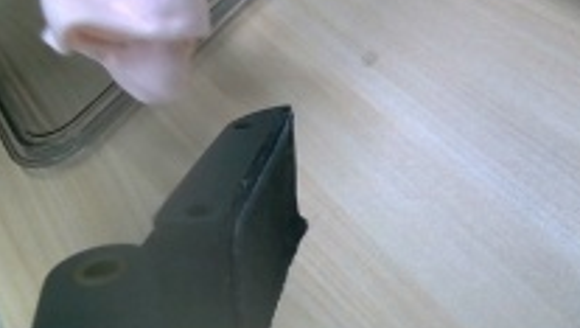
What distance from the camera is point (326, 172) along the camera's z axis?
19.5 cm

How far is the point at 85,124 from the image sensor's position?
0.25 metres

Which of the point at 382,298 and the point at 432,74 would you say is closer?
the point at 382,298

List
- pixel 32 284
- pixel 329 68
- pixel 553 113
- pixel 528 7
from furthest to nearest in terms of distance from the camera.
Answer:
pixel 32 284
pixel 329 68
pixel 528 7
pixel 553 113

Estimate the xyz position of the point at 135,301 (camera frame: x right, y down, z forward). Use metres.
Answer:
(-0.015, 0.014, 0.067)

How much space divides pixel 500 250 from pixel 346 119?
0.07 m

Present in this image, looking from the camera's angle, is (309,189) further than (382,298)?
Yes

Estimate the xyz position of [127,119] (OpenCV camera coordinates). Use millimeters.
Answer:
(-62, -18, 254)

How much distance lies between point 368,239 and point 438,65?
0.06m

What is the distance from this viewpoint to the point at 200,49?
25.4 centimetres

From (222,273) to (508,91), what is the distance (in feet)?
0.42

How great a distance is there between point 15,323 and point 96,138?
70 mm

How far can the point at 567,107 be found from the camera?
0.16m

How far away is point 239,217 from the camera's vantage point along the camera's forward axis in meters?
0.07

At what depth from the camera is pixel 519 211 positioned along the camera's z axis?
0.514ft

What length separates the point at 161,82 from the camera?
0.19m

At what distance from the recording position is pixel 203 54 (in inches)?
9.95

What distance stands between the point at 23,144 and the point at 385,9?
153mm

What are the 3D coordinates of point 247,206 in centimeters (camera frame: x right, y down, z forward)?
(-0.5, 0.5, 7.7)

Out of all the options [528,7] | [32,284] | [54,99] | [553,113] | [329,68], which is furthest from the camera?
[54,99]

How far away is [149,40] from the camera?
185 mm

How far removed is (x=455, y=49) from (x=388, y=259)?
0.07 m

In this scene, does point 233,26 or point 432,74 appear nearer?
point 432,74
